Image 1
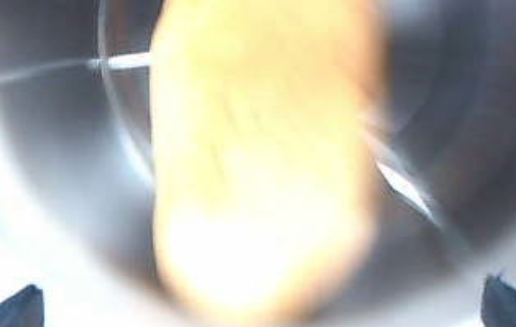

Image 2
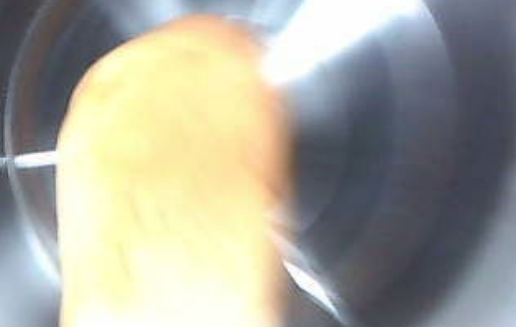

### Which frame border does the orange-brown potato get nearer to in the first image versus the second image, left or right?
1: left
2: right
2: right

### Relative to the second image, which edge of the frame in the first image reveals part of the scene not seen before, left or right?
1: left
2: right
1: left

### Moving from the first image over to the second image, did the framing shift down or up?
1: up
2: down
1: up

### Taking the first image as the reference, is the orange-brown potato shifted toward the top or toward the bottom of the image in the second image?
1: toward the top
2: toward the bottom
2: toward the bottom

